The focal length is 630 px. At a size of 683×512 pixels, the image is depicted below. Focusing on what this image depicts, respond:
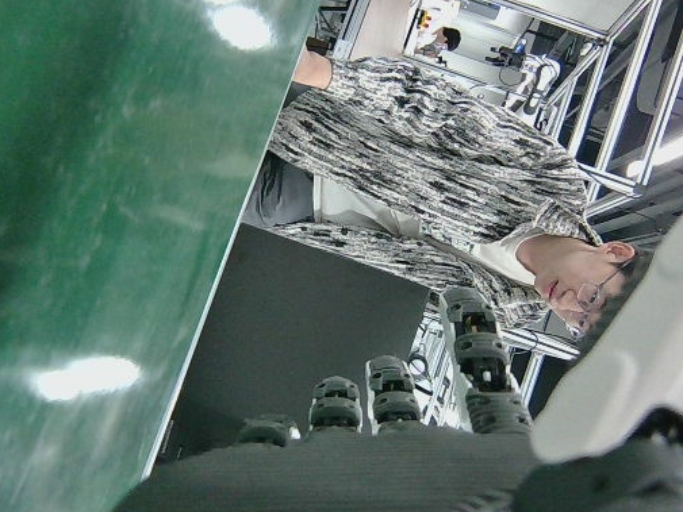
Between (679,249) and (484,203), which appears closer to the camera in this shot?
(679,249)

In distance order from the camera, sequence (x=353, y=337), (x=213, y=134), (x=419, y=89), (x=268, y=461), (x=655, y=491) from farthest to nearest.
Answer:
(x=419, y=89)
(x=353, y=337)
(x=213, y=134)
(x=268, y=461)
(x=655, y=491)

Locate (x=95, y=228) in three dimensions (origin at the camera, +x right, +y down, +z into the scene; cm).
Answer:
(-6.2, -0.7, 16.0)

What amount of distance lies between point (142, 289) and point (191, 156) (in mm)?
47

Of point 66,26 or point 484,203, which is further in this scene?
point 484,203

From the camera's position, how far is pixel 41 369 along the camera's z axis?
0.16 metres

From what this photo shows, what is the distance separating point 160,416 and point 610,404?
0.25 m

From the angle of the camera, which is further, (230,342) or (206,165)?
(230,342)

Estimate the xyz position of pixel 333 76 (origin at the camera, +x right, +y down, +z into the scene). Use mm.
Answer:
(-14, -314, 1107)

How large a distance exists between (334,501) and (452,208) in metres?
1.08

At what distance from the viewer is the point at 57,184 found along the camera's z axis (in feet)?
0.45

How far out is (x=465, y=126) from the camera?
1.10m

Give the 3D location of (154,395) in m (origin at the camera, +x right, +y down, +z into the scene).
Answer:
(-0.078, 0.058, 0.262)

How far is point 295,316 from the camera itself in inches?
26.97

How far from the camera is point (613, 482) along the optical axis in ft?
0.22

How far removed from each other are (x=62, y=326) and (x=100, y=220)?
2.9cm

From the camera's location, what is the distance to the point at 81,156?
0.14 meters

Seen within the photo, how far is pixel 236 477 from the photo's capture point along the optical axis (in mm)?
88

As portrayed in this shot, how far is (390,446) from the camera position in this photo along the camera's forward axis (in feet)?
0.31

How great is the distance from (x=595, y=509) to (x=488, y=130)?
3.553 ft

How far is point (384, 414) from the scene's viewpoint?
0.21 metres

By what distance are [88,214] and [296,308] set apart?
1.760 feet

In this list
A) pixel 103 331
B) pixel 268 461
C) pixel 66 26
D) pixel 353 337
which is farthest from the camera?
pixel 353 337
